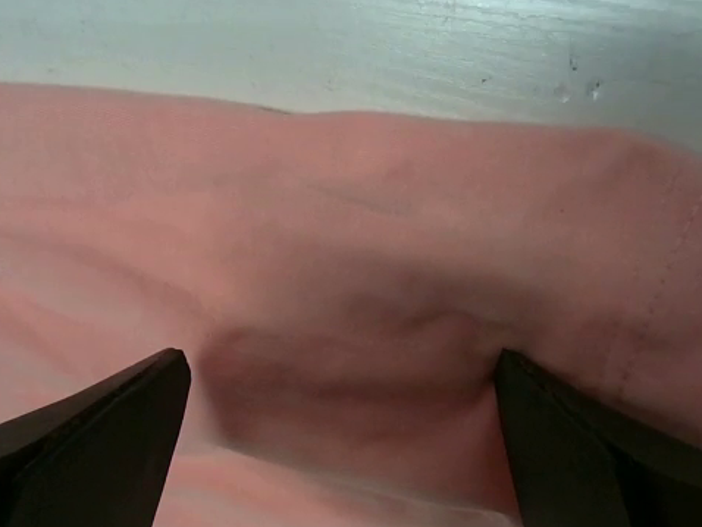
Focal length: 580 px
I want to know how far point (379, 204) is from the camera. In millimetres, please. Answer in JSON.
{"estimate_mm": 146}
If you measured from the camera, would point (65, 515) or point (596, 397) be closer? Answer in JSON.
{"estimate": "point (65, 515)"}
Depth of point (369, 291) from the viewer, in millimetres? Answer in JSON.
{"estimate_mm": 156}
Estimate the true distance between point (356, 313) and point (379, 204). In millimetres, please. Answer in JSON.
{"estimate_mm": 32}
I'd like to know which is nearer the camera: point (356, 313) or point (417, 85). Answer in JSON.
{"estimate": "point (417, 85)"}
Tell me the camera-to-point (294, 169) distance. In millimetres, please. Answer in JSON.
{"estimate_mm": 153}
